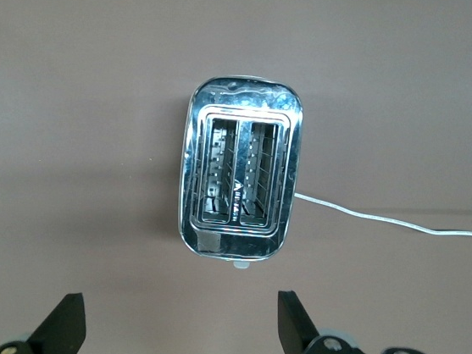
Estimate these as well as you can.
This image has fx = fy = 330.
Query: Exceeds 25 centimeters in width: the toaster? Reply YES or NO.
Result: NO.
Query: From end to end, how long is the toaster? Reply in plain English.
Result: Around 24.3 centimeters, longest side.
